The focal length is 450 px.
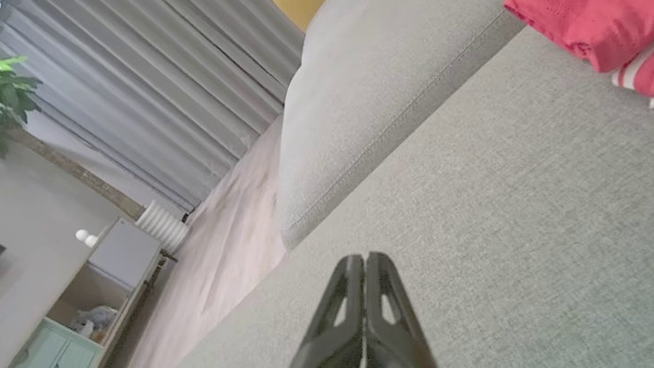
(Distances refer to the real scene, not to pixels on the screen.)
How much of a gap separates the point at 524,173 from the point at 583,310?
91 millimetres

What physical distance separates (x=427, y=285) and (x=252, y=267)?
162.0 cm

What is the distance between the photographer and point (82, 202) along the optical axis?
11.203ft

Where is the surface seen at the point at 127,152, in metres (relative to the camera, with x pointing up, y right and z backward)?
(0.253, -1.682, -3.952)

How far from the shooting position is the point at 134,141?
391.4 cm

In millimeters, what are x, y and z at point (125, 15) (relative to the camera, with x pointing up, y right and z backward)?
(1225, -1474, -3523)

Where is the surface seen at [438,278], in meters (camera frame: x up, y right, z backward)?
(-0.049, 0.058, -0.223)

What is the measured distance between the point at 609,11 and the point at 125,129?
13.405 ft

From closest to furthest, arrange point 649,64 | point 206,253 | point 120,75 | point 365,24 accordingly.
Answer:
point 649,64 → point 365,24 → point 206,253 → point 120,75

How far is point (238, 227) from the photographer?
95.13 inches

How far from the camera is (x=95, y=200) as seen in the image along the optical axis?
138.57 inches

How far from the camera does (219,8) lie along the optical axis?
3500 millimetres

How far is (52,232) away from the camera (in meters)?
3.04

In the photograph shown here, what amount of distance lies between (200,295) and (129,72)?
2.28m

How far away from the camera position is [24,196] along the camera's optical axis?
10.144 ft

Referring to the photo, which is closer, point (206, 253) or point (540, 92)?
point (540, 92)

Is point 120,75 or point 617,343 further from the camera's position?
point 120,75

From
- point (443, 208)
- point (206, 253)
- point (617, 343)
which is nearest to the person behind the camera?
point (617, 343)

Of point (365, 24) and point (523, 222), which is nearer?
point (523, 222)

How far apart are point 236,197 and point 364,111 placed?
2455mm

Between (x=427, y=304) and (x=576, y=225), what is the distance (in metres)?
0.08

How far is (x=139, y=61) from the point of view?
3.66 m

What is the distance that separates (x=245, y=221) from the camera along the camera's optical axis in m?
2.37
